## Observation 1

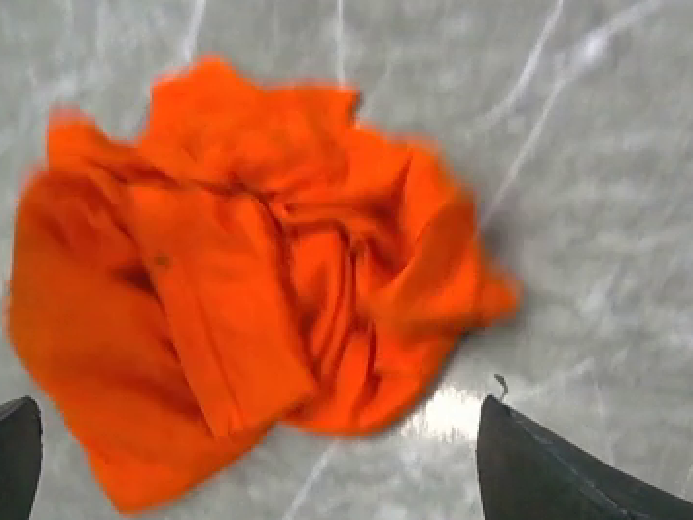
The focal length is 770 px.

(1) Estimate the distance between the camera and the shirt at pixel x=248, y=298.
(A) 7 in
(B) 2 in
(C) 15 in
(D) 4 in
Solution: (C)
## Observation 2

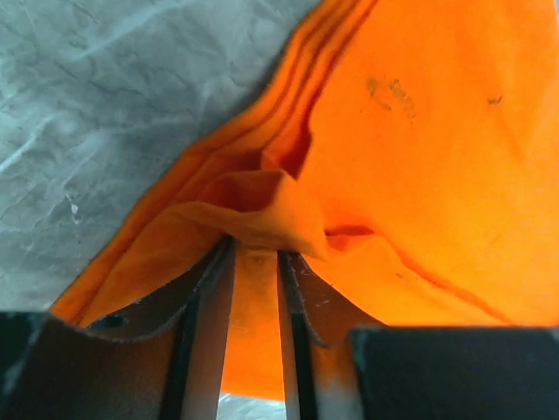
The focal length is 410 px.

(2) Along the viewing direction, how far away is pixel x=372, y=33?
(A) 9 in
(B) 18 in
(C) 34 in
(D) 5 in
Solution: (D)
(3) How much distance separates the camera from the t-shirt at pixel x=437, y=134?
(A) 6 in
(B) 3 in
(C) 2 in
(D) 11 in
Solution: (A)
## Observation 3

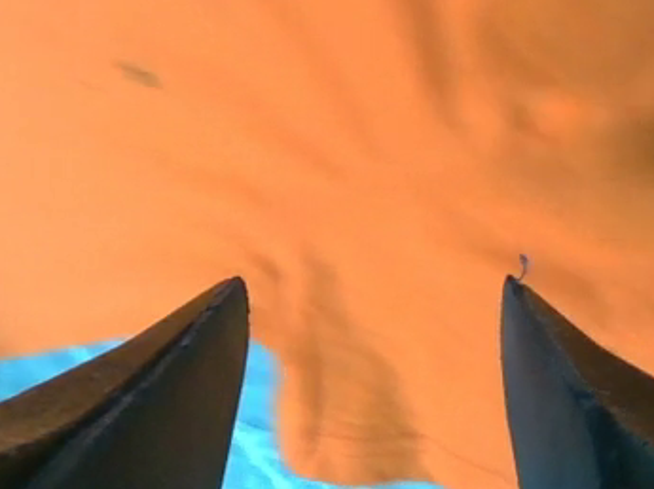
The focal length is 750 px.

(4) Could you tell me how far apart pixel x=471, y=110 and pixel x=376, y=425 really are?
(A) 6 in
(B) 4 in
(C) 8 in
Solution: (A)
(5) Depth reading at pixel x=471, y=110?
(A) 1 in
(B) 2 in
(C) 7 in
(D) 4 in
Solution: (C)
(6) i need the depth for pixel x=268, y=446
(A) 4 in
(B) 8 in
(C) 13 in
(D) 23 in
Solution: (C)
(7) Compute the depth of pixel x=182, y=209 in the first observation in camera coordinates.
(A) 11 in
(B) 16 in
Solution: (B)
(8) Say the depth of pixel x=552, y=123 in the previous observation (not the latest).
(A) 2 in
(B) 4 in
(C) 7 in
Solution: (C)
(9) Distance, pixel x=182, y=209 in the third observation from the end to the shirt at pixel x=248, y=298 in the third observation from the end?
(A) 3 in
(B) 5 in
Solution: (A)
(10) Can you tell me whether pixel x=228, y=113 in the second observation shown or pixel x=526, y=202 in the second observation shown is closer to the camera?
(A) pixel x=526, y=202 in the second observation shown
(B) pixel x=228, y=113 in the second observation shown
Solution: (B)
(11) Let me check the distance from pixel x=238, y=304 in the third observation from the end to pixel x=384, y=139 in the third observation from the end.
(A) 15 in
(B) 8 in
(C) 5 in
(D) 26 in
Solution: (C)
